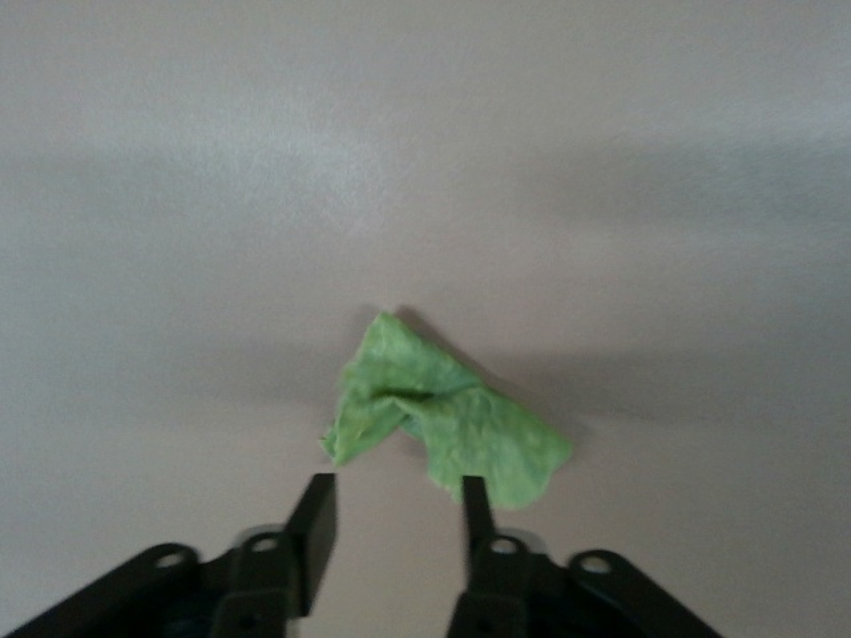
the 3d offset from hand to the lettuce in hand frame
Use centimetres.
Right by 1.5 centimeters / up by 1.1 centimeters / forward by 8.1 centimeters.

